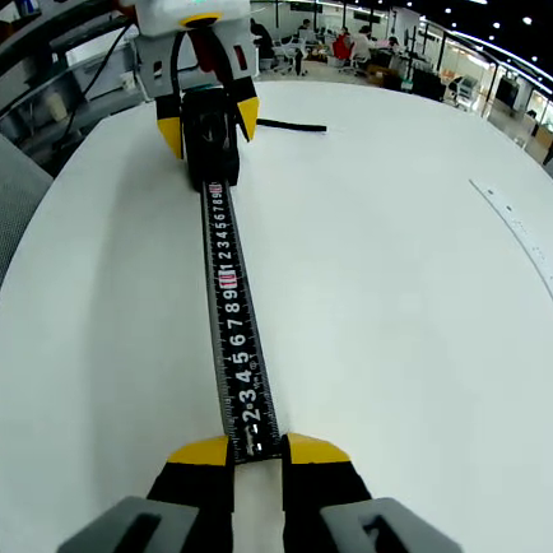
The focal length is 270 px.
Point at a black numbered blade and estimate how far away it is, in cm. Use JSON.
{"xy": [247, 409], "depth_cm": 11.7}
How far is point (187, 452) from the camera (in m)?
0.087
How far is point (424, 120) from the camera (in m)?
0.361
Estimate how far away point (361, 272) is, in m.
0.176
